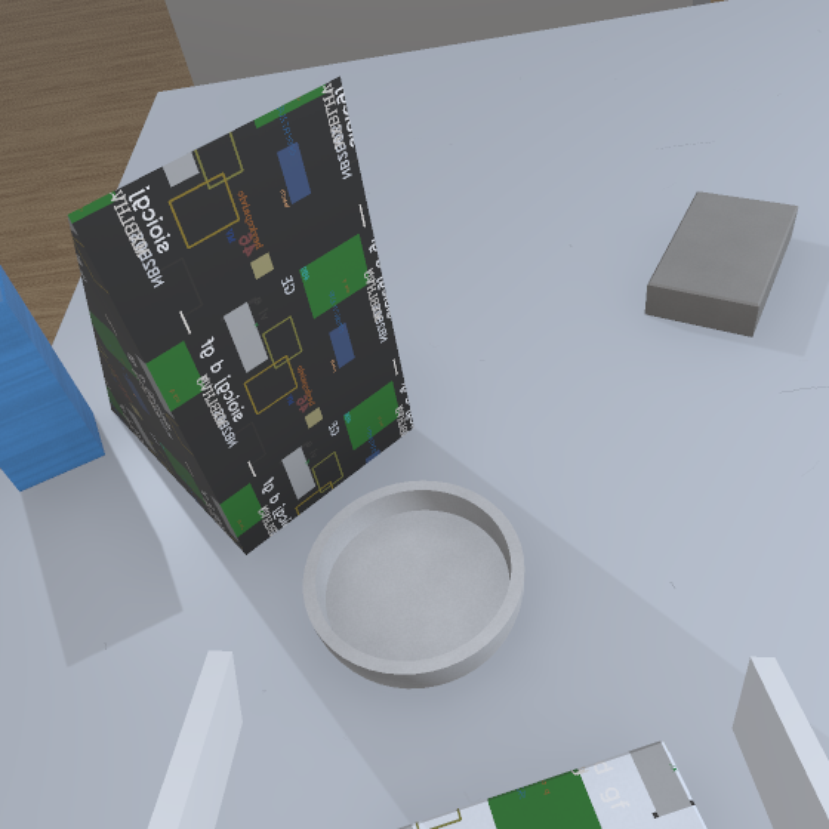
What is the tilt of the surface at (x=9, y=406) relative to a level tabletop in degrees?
90 deg
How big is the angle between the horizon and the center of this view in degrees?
46 deg
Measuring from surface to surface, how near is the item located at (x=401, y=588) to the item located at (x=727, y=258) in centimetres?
12 cm
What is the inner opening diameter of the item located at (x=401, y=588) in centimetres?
6 cm
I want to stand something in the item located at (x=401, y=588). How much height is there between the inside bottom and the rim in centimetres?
1 cm
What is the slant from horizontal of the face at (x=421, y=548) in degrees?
0 deg
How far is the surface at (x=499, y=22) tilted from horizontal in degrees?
90 deg
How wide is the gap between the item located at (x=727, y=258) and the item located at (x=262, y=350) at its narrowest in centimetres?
11 cm
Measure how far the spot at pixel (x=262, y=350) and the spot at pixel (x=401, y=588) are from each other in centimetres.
8 cm
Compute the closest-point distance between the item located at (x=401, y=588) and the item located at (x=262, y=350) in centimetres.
2 cm
